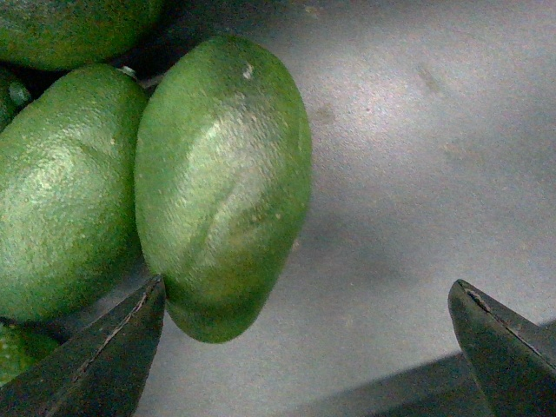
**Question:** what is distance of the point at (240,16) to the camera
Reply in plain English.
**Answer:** The depth of the point at (240,16) is 14 centimetres.

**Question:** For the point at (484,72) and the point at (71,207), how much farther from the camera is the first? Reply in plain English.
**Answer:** The depth of the point at (484,72) exceeds that of the point at (71,207) by 4 centimetres.

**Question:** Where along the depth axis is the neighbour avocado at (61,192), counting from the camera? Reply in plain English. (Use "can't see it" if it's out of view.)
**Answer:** From where the picture was taken, the neighbour avocado at (61,192) is about 10 centimetres away.

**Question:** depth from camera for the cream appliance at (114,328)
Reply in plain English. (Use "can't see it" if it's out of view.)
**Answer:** can't see it

